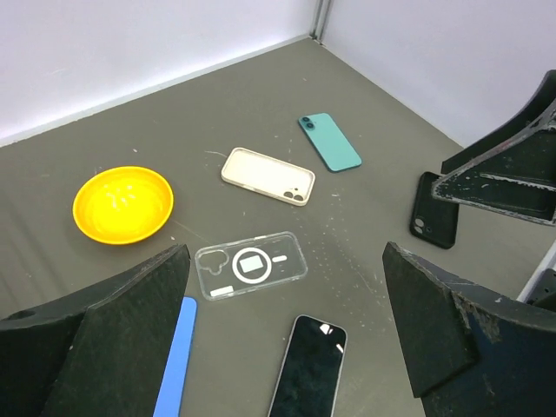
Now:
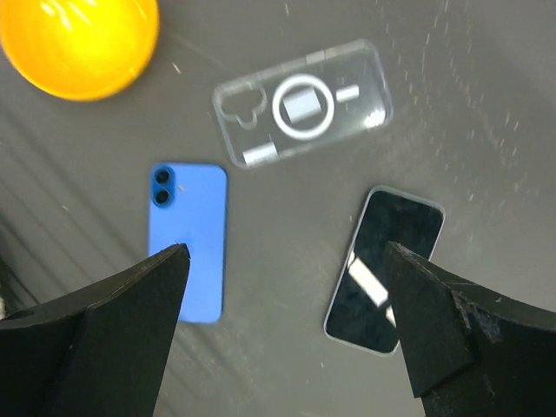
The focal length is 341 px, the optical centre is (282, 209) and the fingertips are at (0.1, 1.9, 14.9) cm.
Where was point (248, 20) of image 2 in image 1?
[221, 217]
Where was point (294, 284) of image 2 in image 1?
[242, 393]
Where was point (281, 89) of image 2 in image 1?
[238, 254]
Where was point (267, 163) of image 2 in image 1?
[227, 297]
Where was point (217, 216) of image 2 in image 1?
[187, 332]
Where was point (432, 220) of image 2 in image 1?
[338, 338]
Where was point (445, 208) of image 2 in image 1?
[346, 331]
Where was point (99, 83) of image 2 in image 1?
[121, 238]
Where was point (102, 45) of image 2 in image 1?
[129, 220]
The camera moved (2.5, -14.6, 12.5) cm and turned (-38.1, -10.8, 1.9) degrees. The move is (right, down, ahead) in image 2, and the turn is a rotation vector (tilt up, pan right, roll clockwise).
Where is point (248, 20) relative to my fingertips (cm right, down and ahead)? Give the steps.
Match in image 1: (221, 217)
Lens distortion: small
With the camera's turn undone = (221, 217) rotated by (38.1, 10.8, -1.9) degrees = (278, -42)
Disparity in y = -42 - 20 = -62 px
Pixels from centre = -42 - 209 = -251 px
Depth = (focal length * move down - pixels from centre * move ahead) / disparity = (341 * (-14.6) - (-251) * 12.5) / (-62) = (-4978.6 - (-3137.5)) / (-62) = -1841.1 / (-62) = 29.7 cm
Right of the camera = (x - centre x) * depth / focal length = (248 - 282) * 29.7 / 341 = -3.0 cm
Down from the camera = (y - centre y) * depth / focal length = (20 - 209) * 29.7 / 341 = -16.5 cm
Offset = (right, down, depth) - fingertips = (-3.0, -16.5, 29.7) - (0.1, 1.9, 14.9) = (-3.1, -18.4, 14.8) cm
Is that point where the fingertips would close? no
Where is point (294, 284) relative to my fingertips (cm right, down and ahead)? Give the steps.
Match in image 1: (242, 393)
Lens distortion: small
With the camera's turn undone = (242, 393) rotated by (38.1, 10.8, -1.9) degrees = (311, 150)
Disparity in y = 150 - 284 = -134 px
Pixels from centre = 150 - 209 = -59 px
Depth = (focal length * move down - pixels from centre * move ahead) / disparity = (341 * (-14.6) - (-59) * 12.5) / (-134) = (-4978.6 - (-737.5)) / (-134) = -4241.1 / (-134) = 31.7 cm
Right of the camera = (x - centre x) * depth / focal length = (294 - 282) * 31.7 / 341 = 1.1 cm
Down from the camera = (y - centre y) * depth / focal length = (284 - 209) * 31.7 / 341 = 7.0 cm
Offset = (right, down, depth) - fingertips = (1.1, 7.0, 31.7) - (0.1, 1.9, 14.9) = (1.0, 5.1, 16.8) cm
Is that point where the fingertips would close? no
